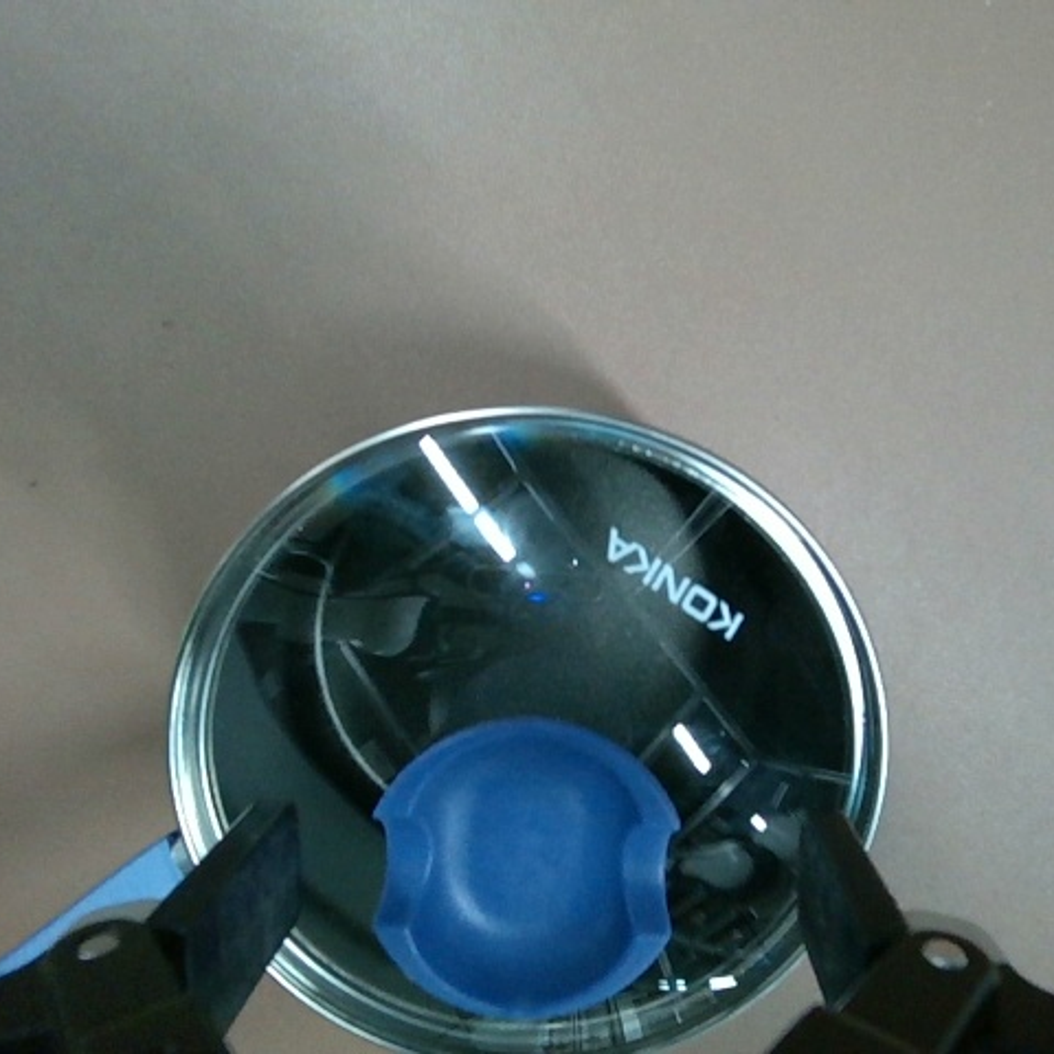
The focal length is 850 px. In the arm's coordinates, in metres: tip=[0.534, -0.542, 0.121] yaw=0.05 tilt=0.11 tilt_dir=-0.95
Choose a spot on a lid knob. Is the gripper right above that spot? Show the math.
Lid knob: at (525, 861)
Spot straight below the gripper: (550, 858)
Error right in the image ≈ -0.004 m
Error up in the image ≈ 0.001 m
Image right, in the arm's axes = (cos(yaw), sin(yaw)) = (cos(0.05), sin(0.05)) = (0.999, 0.050)
Image up, in the arm's axes = (-sin(yaw), cos(yaw)) = (-0.050, 0.999)
Move = error right · image right + error up · image up = -0.004 · (0.999, 0.050) + 0.001 · (-0.050, 0.999) = (-0.004, 0.001) m
New position = tip + move = (0.534, -0.542) + (-0.004, 0.001) = (0.530, -0.541) m
Length of the move = √((-0.004)² + 0.001²) = 0.004 m
Lined up (within 0.02 m)? 0.004 < 0.02, so yes
